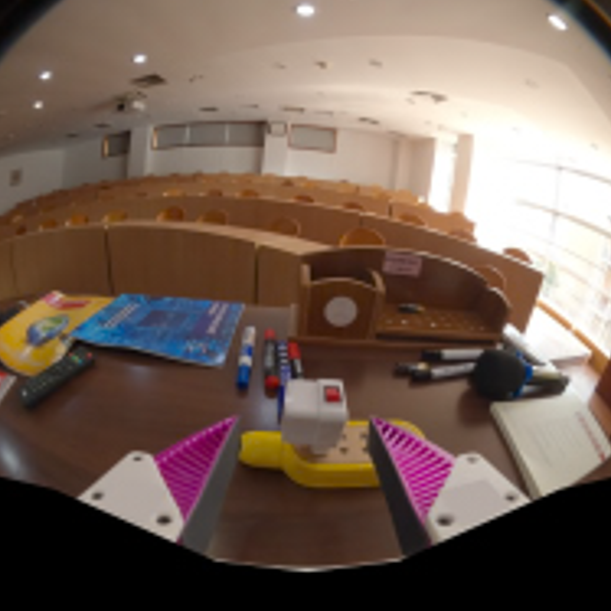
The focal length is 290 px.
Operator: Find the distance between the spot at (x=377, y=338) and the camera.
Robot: 46.6 cm
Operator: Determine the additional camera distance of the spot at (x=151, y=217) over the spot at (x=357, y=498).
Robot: 312.7 cm
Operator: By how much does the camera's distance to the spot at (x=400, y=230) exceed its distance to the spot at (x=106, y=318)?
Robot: 201.5 cm
